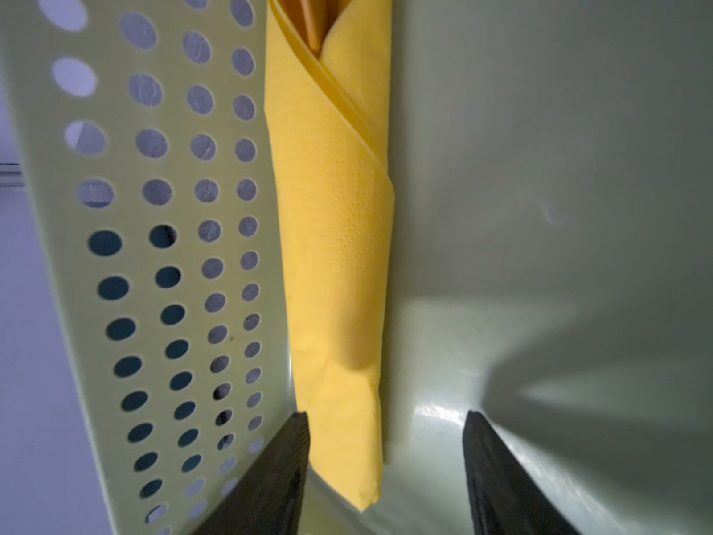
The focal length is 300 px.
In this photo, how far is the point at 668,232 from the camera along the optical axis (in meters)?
0.057

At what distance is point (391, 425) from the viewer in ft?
0.424

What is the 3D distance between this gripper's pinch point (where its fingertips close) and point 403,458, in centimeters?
4.6

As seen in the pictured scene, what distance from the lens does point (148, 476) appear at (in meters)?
0.138

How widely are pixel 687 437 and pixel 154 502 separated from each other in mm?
191

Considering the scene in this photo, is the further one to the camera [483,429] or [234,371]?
[234,371]

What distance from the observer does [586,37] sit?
0.194ft

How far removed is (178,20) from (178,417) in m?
0.144

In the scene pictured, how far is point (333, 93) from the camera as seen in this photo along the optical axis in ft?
0.280

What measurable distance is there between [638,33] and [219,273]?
0.490 feet

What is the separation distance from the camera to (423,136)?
0.090 meters

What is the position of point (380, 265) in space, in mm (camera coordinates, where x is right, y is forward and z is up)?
(8, 98, 1)

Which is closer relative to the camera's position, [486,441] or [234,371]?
[486,441]

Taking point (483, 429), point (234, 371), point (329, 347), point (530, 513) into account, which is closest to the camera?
point (530, 513)

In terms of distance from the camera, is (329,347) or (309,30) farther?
(329,347)

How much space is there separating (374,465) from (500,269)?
0.089 m

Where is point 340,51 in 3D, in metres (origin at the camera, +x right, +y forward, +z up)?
(-0.004, 0.084, 0.057)

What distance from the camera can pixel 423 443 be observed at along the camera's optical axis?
119 mm

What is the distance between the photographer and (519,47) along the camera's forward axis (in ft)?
0.223

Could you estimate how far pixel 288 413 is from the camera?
18.7cm

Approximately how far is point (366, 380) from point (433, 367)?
0.024 m

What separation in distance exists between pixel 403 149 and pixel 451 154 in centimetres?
1.7

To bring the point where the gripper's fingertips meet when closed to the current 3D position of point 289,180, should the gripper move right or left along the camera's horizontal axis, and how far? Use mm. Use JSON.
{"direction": "left", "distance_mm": 30}

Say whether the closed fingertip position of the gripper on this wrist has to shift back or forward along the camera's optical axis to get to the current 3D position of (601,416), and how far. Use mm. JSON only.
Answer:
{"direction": "back", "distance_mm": 22}

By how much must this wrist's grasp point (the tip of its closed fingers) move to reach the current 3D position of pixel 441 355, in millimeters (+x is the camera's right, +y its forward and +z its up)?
(22, 8, 19)

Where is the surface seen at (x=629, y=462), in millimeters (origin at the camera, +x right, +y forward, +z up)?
(70, 71, -47)

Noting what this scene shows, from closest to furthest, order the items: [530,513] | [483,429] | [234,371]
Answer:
[530,513] < [483,429] < [234,371]
